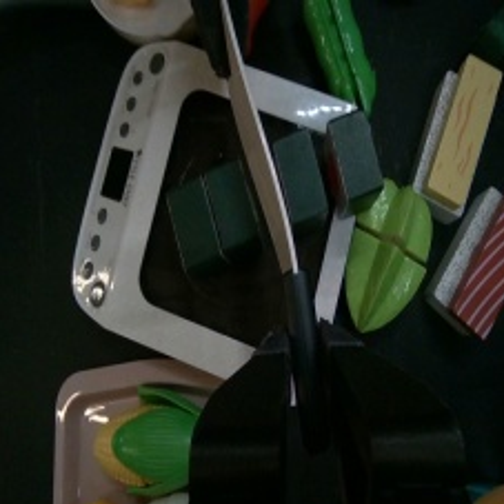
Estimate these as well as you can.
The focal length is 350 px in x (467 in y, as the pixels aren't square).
Input: Is the tan block seen at (458, 123) more than 10 cm wide, edge to edge? Write 1 for yes and 0 for no.
Output: 0
Input: Please tell me the depth of the striped block seen at (502, 245) as seen from the camera. (in centimetres)
Output: 24.0
